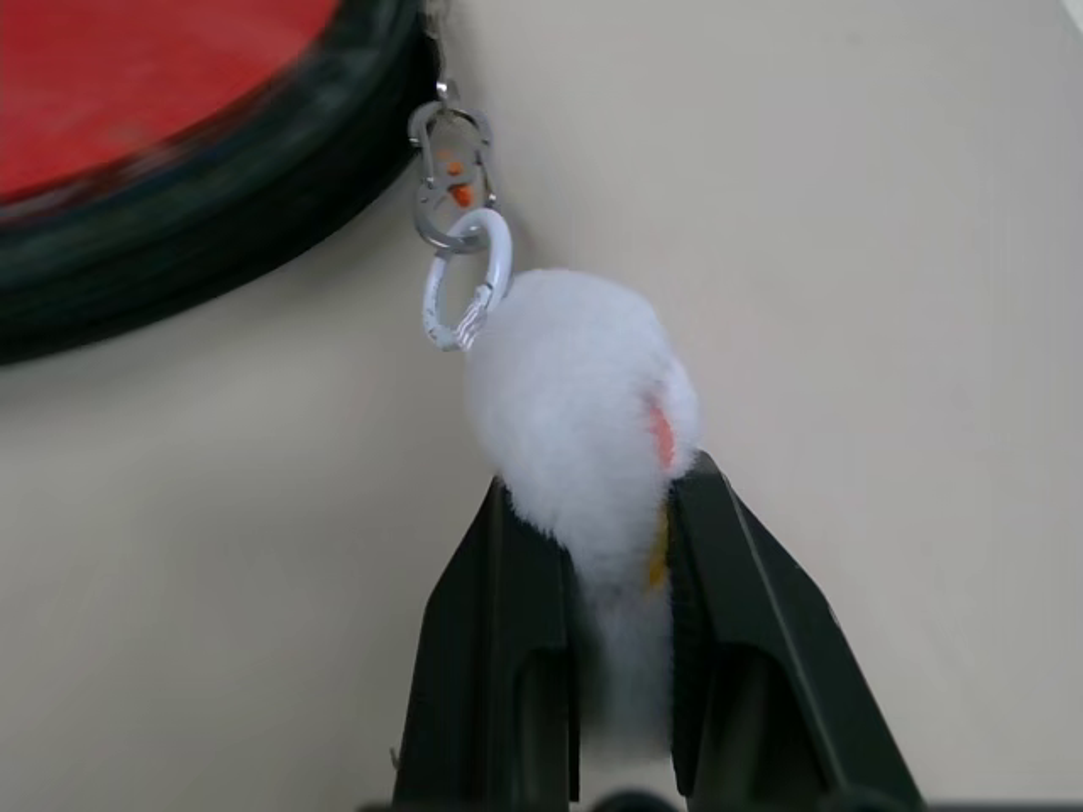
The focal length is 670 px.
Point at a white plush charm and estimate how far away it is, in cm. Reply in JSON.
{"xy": [584, 413], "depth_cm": 6.9}
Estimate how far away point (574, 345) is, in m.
0.073
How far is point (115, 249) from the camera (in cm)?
12.2
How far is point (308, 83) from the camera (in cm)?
14.0
